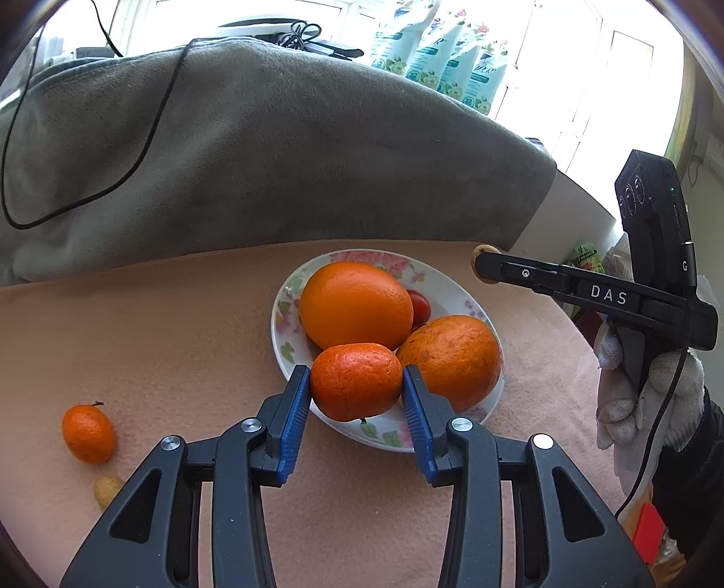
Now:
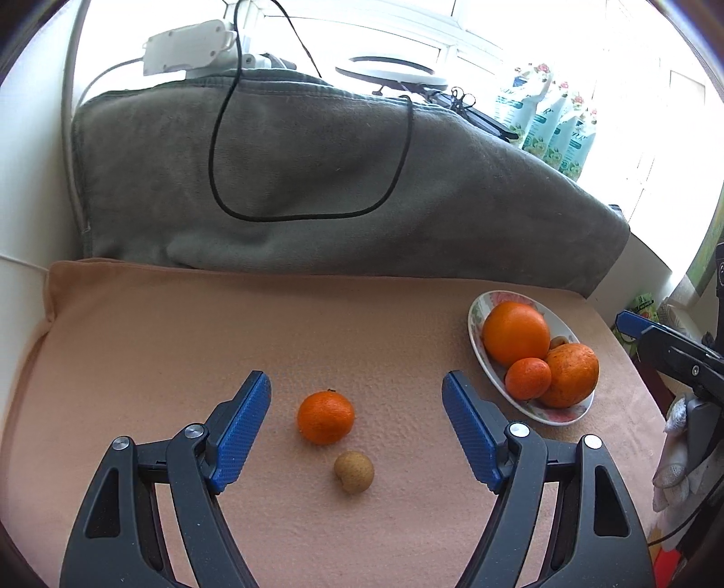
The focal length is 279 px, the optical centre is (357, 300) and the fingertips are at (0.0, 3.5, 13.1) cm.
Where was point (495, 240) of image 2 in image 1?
[331, 184]
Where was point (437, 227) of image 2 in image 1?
[223, 180]
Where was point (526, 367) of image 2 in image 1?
[333, 366]
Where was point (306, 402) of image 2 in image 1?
[64, 419]
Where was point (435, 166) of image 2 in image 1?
[214, 104]
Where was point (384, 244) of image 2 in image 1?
[164, 217]
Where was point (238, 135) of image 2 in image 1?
[27, 144]
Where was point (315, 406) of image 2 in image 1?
[66, 423]
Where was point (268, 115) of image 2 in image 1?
[40, 116]
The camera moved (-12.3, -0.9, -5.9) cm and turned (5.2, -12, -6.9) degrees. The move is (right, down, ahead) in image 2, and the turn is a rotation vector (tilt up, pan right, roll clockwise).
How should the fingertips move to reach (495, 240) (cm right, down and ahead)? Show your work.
Match in image 1: (331, 184)
Lens distortion: too large to triangulate
Estimated depth ≈ 29.0 cm
Right of the camera ≈ 16.1 cm
Down from the camera ≈ -6.9 cm
From the fingertips = (right, down, depth) − fingertips = (16.1, -6.9, 29.0) − (0.0, 3.5, 13.1) = (16.1, -10.4, 15.9) cm
If I closed now, would that point be between the fingertips? no
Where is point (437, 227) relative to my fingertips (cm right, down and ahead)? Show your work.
Match in image 1: (223, 180)
Lens distortion: too large to triangulate
Estimated depth ≈ 25.2 cm
Right of the camera ≈ 7.7 cm
Down from the camera ≈ -7.0 cm
From the fingertips = (right, down, depth) − fingertips = (7.7, -7.0, 25.2) − (0.0, 3.5, 13.1) = (7.7, -10.5, 12.1) cm
If I closed now, would that point be between the fingertips? no
